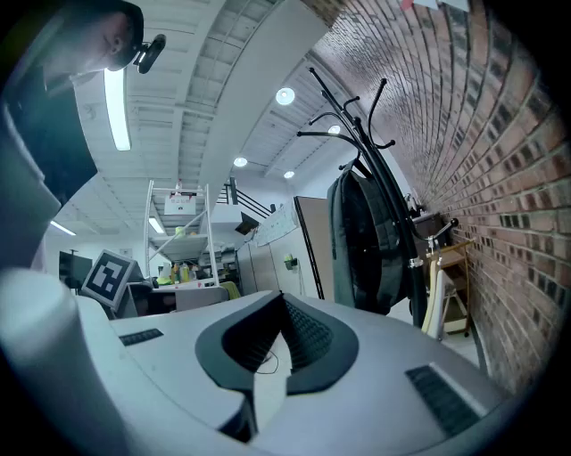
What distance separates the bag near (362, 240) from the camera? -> 34.1cm.
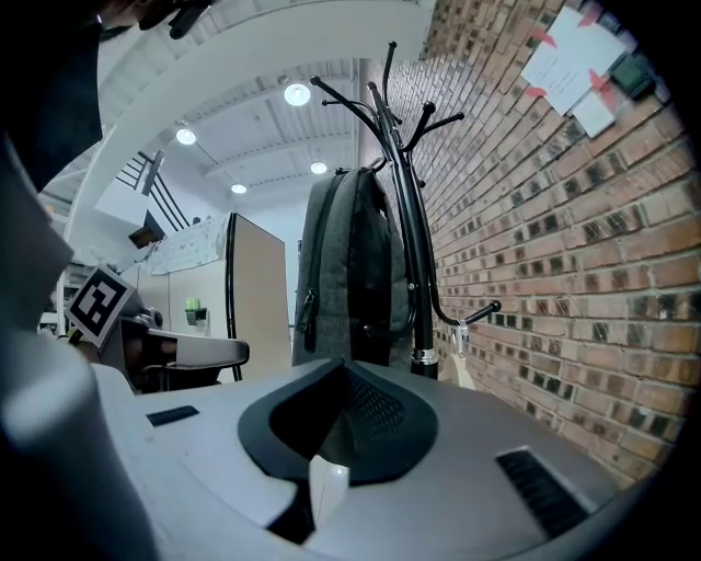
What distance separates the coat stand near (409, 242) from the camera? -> 27.1cm.
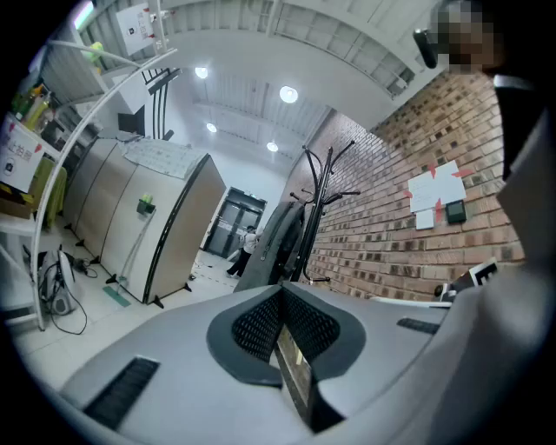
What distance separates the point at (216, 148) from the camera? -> 502.9cm.
